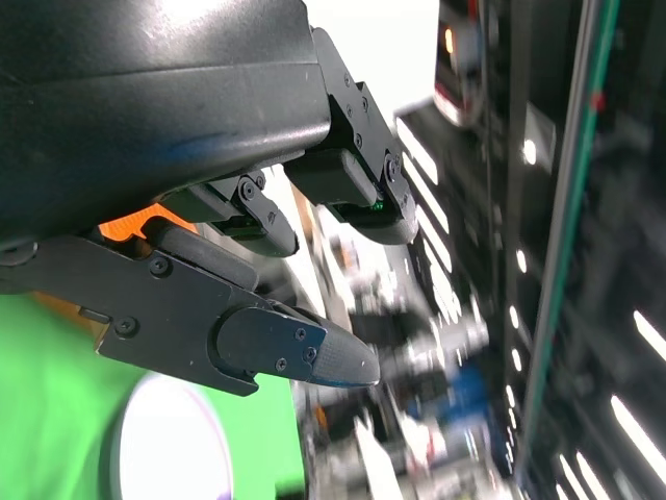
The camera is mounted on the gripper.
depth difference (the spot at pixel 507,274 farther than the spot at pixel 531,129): 1.3 m
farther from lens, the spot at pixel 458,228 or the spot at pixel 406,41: The spot at pixel 458,228
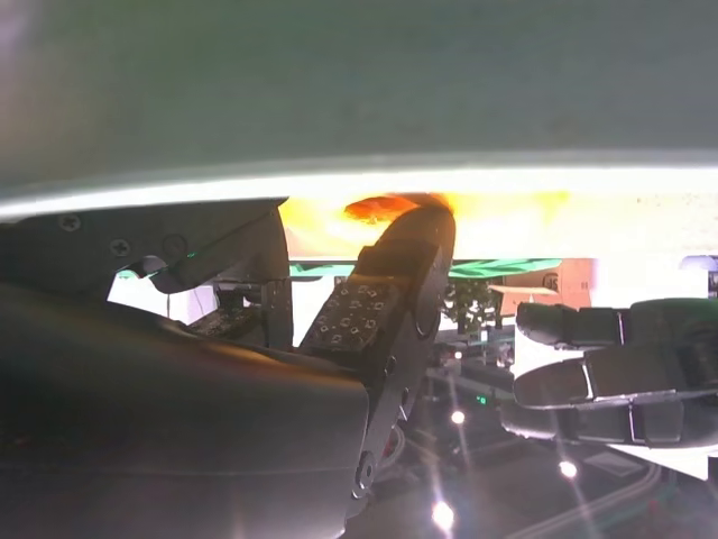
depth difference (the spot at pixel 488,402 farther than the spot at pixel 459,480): 1.5 m
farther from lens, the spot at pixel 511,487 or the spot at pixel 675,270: The spot at pixel 511,487
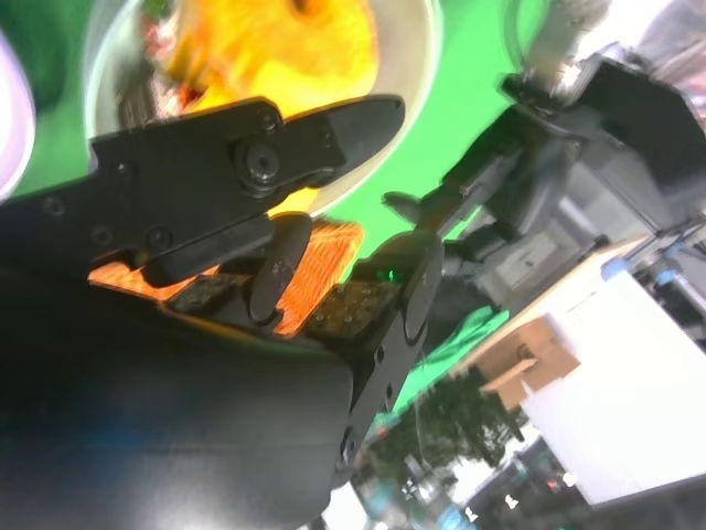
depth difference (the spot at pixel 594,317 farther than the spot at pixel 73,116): 1.8 m
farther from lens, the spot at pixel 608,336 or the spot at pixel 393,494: The spot at pixel 608,336
